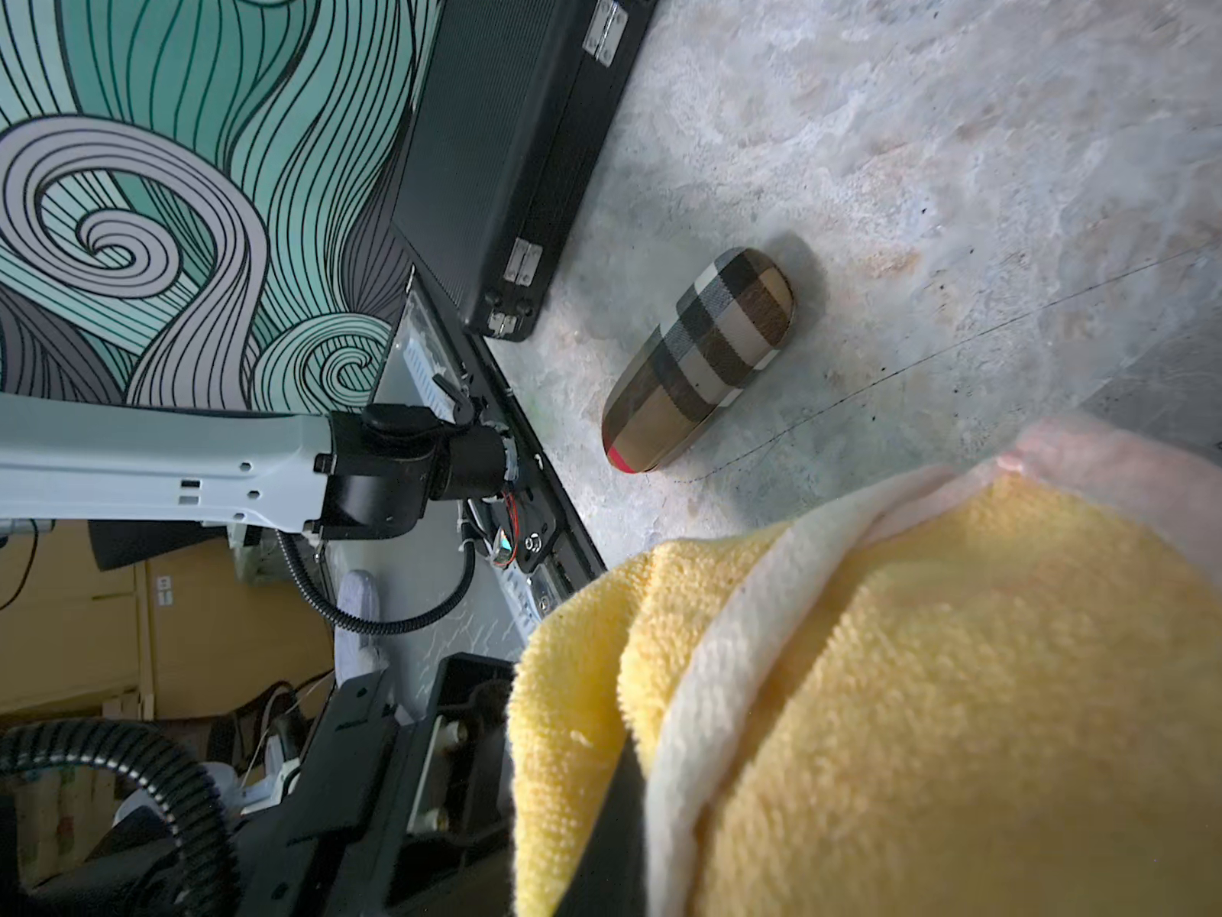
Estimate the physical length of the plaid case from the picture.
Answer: approximately 6.1 in
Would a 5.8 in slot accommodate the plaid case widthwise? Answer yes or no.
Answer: yes
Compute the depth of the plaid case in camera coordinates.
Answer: approximately 11.6 in
